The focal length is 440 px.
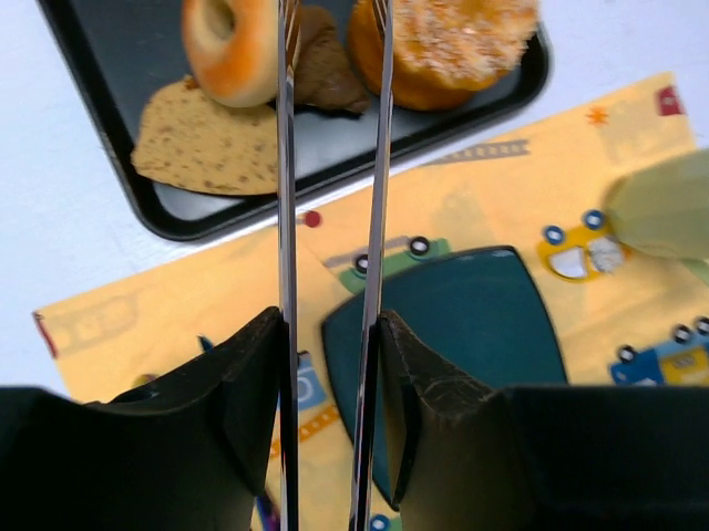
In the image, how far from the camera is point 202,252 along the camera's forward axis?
0.34 meters

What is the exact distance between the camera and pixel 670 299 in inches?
15.11

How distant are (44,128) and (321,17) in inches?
8.80

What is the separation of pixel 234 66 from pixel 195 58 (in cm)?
3.7

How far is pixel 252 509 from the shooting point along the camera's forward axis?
10.1 cm

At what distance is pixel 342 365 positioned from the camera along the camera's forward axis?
1.098 feet

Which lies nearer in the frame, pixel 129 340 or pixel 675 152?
pixel 129 340

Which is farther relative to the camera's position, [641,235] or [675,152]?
[675,152]

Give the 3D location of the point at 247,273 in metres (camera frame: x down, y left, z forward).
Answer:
(0.003, 0.078, 0.346)

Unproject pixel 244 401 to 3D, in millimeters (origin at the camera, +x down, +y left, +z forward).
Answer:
(28, 22, 93)

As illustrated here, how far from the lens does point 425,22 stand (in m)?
0.27

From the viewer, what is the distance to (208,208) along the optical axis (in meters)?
0.34

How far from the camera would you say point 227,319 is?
0.35 metres

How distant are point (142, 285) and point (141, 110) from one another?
0.443ft

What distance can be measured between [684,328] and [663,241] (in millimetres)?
118

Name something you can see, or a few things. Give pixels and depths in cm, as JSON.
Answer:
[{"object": "pale green cup", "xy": [665, 205], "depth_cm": 30.7}, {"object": "black tray", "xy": [177, 216], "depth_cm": 33.6}, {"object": "flat toast slice", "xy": [205, 151], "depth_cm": 31.5}, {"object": "bread", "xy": [228, 49], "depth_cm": 26.5}]

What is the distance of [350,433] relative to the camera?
0.35m

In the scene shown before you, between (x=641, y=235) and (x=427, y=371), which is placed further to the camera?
(x=641, y=235)
